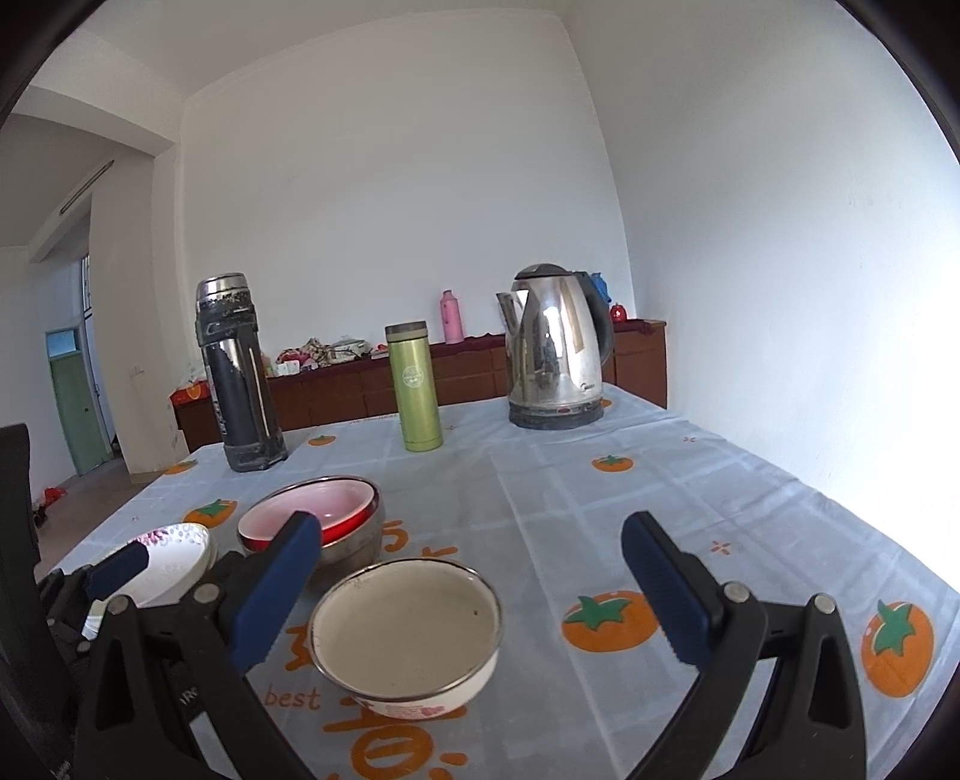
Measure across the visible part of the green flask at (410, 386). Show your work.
Actual size ~ 5.7 cm
Edges: (395, 389), (434, 384)
Size in the image = sqrt((434 - 395)**2 + (389 - 384)**2) = 39 px
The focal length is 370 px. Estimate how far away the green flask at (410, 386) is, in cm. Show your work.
Distance from the camera = focal length * actual size / size in the image = 370 * 5.7 / 39 = 54.1 cm
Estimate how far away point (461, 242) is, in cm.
239.3
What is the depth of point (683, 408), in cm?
214.0
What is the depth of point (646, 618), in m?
0.185
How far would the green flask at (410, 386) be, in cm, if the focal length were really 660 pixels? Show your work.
Distance from the camera = focal length * actual size / size in the image = 660 * 5.7 / 39 = 96.5 cm
